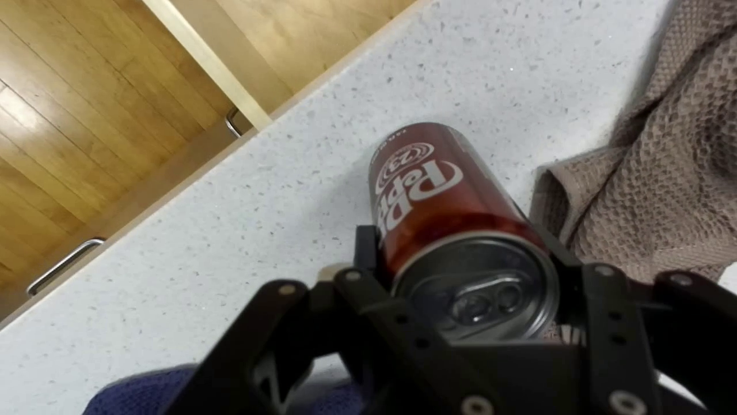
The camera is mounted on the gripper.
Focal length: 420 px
**Of pixel (277, 30) and pixel (428, 76), which is a longer way from the camera?**
Between pixel (277, 30) and pixel (428, 76), the one lying at greater depth is pixel (277, 30).

**What depth does the camera see pixel (379, 34) at? Answer in centimeters.**
Measured from the camera, pixel (379, 34) is 20.3cm away.

**Distance of pixel (668, 257) from the lens? Answer in centimeters.**
Looking through the camera, pixel (668, 257) is about 23.7cm away.

**Q: distance between pixel (46, 86) and pixel (352, 235)? Answer in centimeters.**
From pixel (46, 86) to pixel (352, 235) it is 114.1cm.

